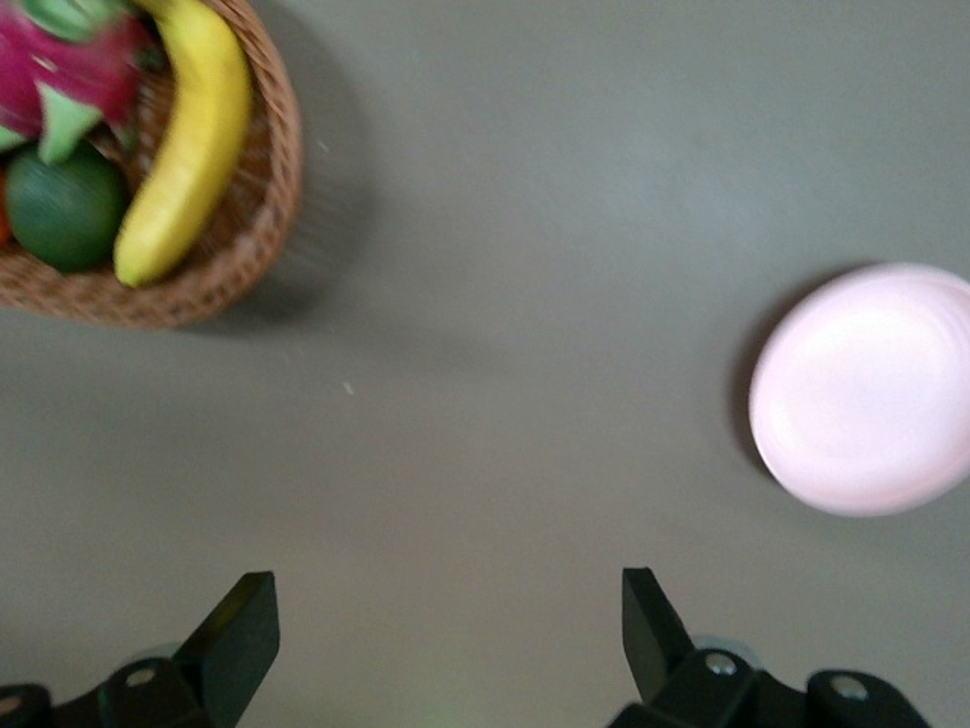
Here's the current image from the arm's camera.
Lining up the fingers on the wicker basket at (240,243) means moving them 15.4 cm to the left and 11.5 cm up.
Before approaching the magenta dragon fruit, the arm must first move 21.7 cm to the left and 21.2 cm up.
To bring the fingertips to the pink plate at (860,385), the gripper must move 30.7 cm to the right, 1.0 cm up and 29.6 cm forward.
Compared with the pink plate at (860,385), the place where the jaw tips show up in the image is lower.
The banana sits 38.0 cm from the camera.
